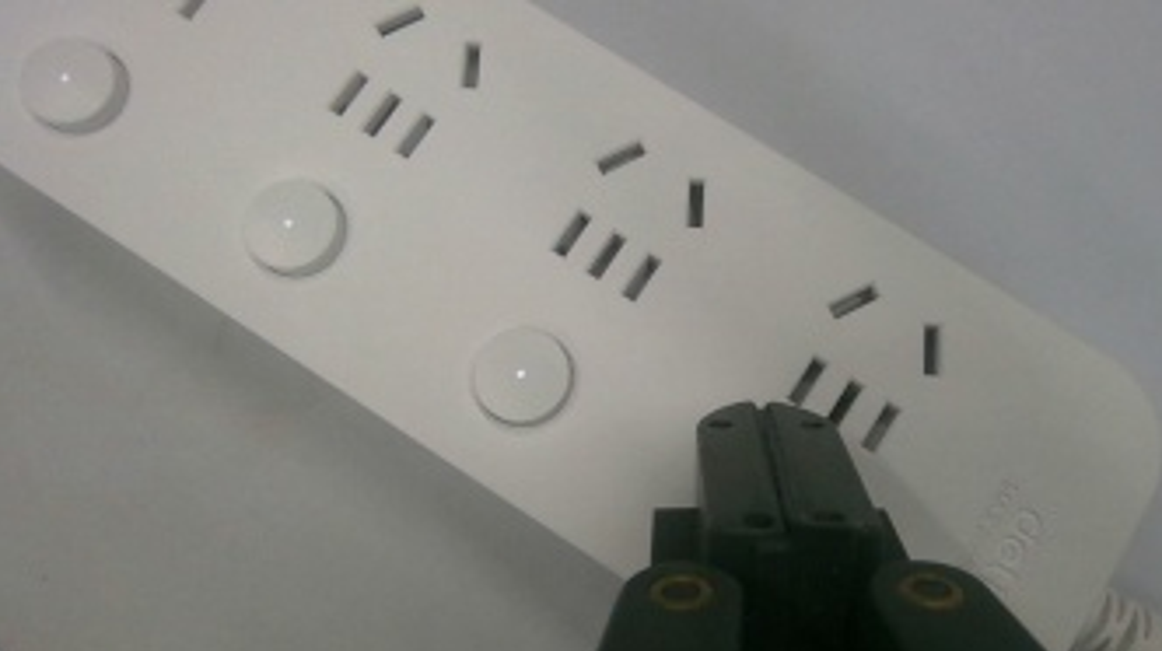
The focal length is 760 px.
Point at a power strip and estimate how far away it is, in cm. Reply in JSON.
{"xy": [526, 253], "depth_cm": 11.5}
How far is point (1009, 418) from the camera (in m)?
0.111
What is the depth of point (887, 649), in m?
0.066
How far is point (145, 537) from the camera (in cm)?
14.0
